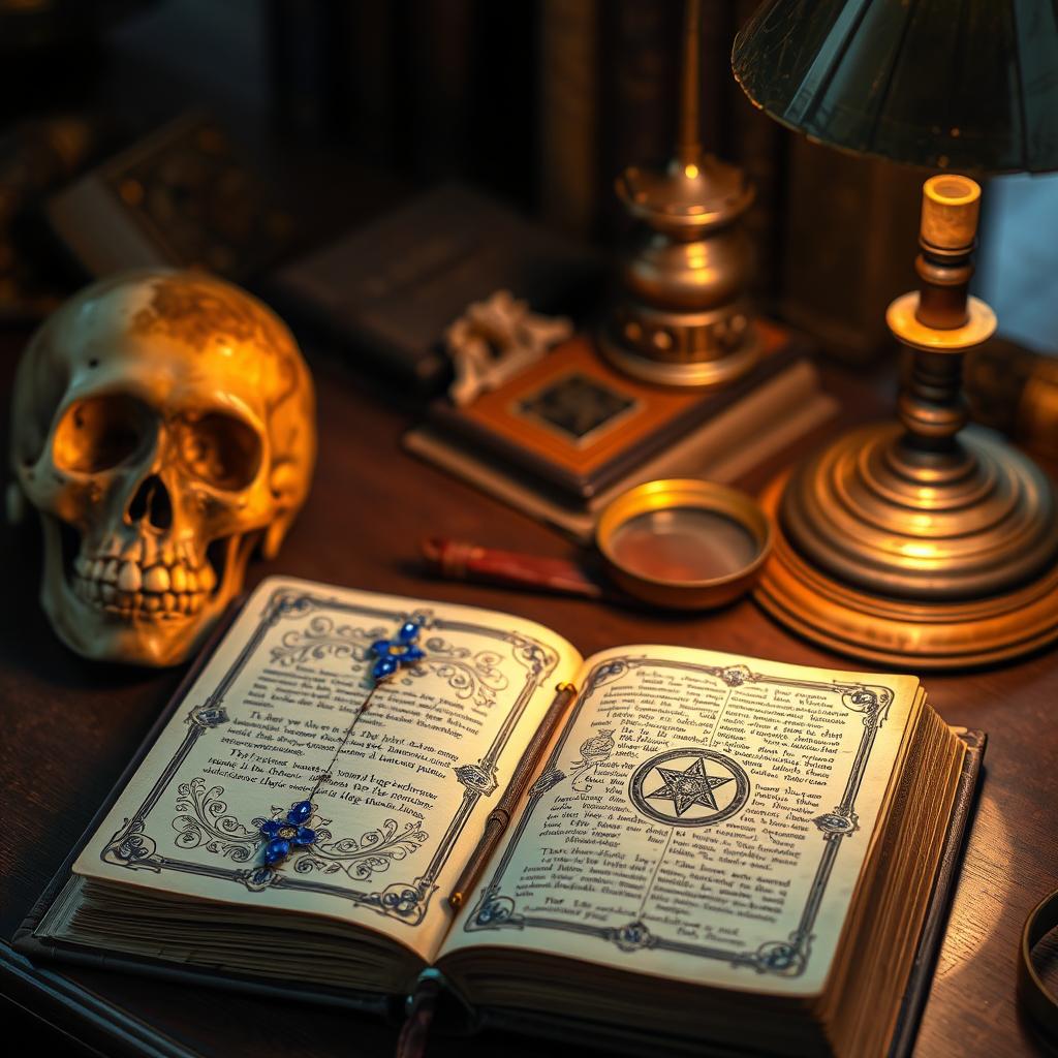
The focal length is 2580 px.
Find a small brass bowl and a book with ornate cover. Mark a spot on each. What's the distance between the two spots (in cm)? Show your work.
Small brass bowl: at (685, 541), depth ≈ 132.7 cm
Book with ornate cover: at (597, 414), depth ≈ 138.5 cm
Offset across the image ≈ 8.1 cm
Depth offset = 138.5 − 132.7 = 5.8 cm
Straight-line distance = √(offset across the image² + depth offset²) = √(8.1² + 5.8²) = 10.0 cm
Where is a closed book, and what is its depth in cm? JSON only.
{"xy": [428, 279], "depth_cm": 148.7}
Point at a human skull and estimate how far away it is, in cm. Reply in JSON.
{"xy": [158, 457], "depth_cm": 127.0}
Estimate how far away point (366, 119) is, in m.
1.682
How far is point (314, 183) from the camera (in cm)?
166.3
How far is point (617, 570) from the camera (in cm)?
129.2
